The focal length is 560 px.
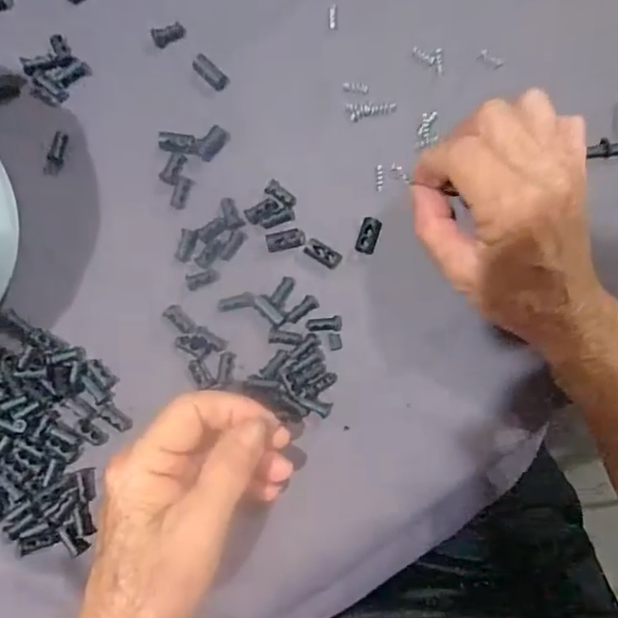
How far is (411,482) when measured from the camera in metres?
0.301

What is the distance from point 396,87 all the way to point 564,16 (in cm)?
10.8

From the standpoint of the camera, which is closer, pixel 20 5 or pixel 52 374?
pixel 52 374

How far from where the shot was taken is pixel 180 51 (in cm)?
32.5

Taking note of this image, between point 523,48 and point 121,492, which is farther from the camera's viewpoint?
point 523,48

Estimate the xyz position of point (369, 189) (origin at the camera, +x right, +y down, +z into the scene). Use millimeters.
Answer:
(33, -63, 319)

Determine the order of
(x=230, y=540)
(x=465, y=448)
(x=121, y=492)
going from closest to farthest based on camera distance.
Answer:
(x=121, y=492)
(x=230, y=540)
(x=465, y=448)

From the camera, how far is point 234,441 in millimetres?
245

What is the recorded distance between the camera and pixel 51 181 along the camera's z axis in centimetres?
30.5

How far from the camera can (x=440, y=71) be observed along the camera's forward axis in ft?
1.092

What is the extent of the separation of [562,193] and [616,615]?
13.51 inches

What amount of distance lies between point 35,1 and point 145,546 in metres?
0.289

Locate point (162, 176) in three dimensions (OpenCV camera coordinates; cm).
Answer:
(-7.8, -6.7, 31.0)

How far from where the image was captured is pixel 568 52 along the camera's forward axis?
342 millimetres

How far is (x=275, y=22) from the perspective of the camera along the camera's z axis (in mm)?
332

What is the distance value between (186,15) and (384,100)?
0.382 feet

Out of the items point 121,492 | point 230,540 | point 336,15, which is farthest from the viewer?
point 336,15

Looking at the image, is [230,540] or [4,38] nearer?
[230,540]

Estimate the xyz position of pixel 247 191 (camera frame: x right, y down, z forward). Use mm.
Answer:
(-33, -60, 313)

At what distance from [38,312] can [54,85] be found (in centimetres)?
12.0

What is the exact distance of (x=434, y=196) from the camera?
298 millimetres

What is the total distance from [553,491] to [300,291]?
0.261 metres

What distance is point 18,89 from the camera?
1.016 feet
